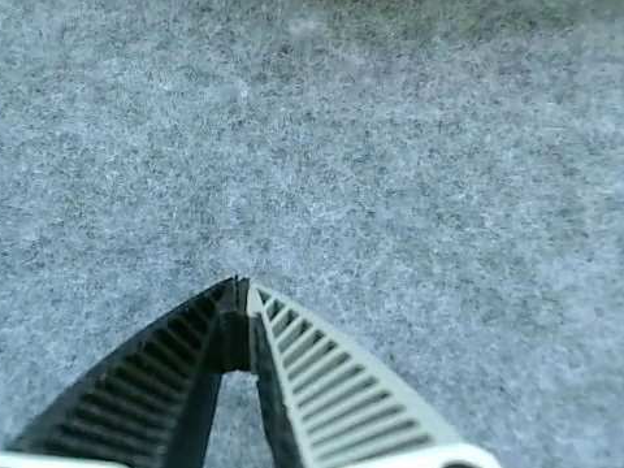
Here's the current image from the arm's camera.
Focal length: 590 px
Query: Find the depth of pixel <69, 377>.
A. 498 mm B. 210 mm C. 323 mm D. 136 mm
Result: D
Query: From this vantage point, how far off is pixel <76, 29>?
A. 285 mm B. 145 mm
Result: B
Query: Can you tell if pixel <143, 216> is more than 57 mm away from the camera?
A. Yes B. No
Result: A
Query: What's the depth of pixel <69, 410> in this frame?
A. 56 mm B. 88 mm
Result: B
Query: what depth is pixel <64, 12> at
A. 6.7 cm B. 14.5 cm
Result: B
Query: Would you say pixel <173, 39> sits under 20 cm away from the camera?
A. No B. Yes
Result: B
